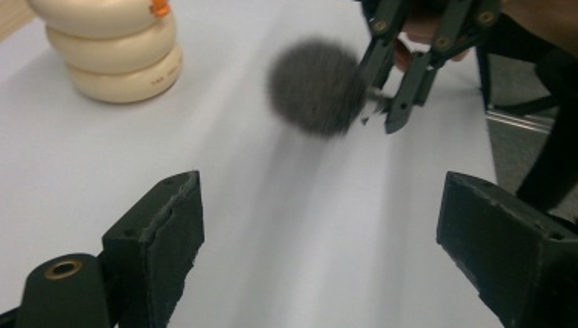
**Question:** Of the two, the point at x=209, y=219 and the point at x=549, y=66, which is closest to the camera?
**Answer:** the point at x=209, y=219

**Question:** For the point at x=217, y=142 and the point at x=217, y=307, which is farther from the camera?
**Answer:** the point at x=217, y=142

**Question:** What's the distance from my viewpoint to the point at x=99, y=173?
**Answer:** 10.3 inches

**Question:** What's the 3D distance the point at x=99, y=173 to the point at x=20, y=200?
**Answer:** 2.1 inches

